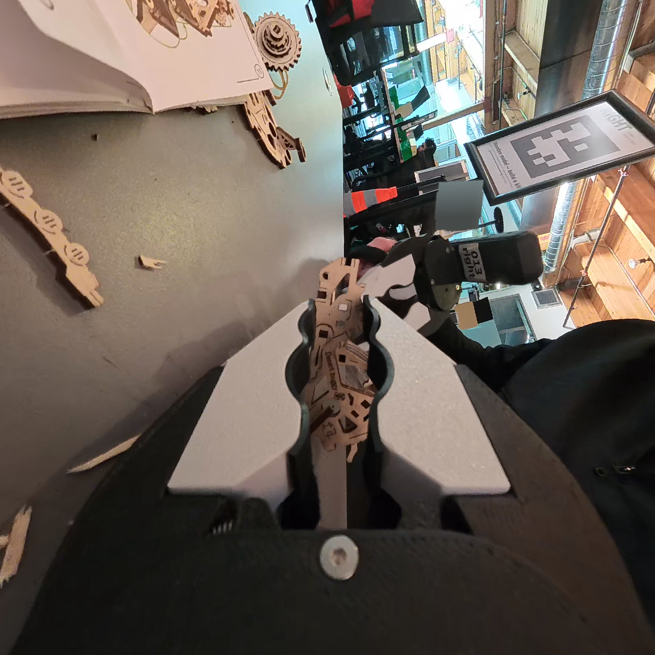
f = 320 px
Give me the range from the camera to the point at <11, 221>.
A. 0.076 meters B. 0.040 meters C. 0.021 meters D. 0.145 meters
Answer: A. 0.076 meters
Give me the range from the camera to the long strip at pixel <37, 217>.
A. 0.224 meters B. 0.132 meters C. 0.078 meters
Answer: C. 0.078 meters
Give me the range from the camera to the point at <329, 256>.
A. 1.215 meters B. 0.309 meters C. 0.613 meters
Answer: B. 0.309 meters
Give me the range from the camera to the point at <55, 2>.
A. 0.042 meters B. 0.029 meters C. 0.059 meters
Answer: C. 0.059 meters
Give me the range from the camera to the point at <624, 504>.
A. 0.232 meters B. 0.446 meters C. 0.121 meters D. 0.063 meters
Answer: A. 0.232 meters
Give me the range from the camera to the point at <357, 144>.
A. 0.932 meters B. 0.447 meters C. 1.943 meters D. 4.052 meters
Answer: D. 4.052 meters
